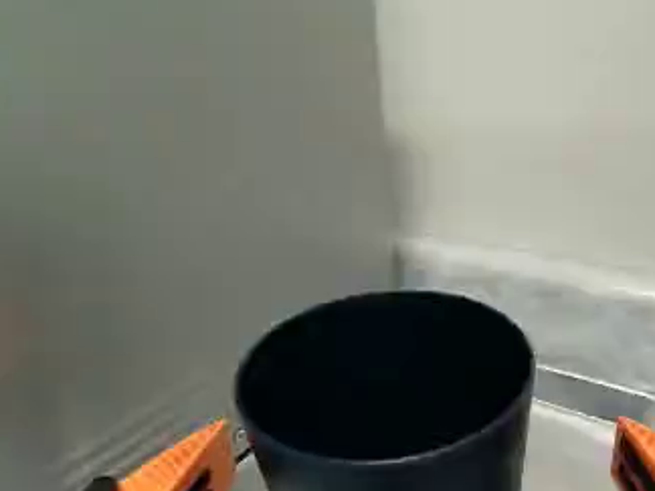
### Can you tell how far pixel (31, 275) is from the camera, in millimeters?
207 millimeters, roughly.

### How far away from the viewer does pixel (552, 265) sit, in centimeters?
Roughly 36.2 centimeters.

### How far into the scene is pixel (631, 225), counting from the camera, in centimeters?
I'd say 32.4 centimeters.

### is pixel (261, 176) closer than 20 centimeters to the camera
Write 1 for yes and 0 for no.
0

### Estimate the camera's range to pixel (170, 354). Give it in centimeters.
About 25.6 centimeters from the camera.

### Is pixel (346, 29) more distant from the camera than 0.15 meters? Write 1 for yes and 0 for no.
1

